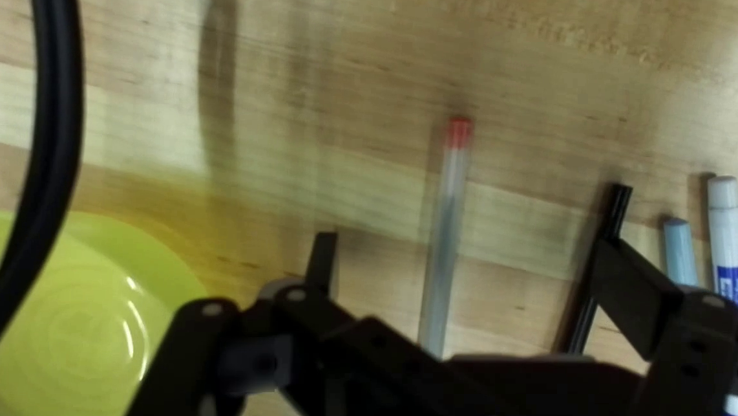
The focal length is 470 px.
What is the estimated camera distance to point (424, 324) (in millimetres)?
177

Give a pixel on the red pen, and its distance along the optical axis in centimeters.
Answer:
(444,248), 17.0 centimeters

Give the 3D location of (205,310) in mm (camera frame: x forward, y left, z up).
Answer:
(106, 36, -22)

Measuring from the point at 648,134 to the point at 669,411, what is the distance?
119 millimetres

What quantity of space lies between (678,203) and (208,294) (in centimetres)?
17.5

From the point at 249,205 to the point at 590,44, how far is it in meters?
0.13

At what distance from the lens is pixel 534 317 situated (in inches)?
7.00

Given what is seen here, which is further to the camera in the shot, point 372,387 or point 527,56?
point 527,56

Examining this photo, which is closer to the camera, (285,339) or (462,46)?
(285,339)

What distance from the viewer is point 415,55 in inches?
6.24

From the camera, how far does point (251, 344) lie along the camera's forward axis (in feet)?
0.36

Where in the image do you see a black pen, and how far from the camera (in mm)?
(581, 325), 174 mm

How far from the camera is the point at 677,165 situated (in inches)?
6.49

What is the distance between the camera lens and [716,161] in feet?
0.54

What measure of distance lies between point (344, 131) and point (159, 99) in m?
0.06

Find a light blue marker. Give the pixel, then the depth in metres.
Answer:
(680,257), 0.163 metres

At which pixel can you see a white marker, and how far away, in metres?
(727,234), 0.160 metres

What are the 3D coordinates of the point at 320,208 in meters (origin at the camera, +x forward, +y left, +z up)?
(0.170, 0.017, 0.000)

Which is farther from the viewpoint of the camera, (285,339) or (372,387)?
(285,339)

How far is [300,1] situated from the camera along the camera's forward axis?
0.511 feet

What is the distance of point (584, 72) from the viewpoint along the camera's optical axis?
15.9 cm
